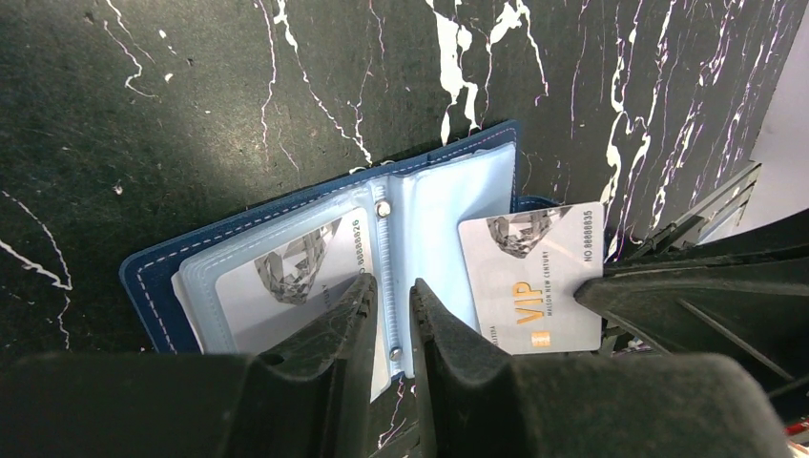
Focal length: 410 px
need to line the fingers up with the pale credit card seen at (x=531, y=250), which way, left or right? right
Euclidean distance, fingertips → the wallet seen at (x=231, y=285) in centimetres? roughly 5.7 centimetres
Along the approach axis only, how far from the fingertips to the pale credit card seen at (x=531, y=250) in centimetres? roughly 1.8 centimetres
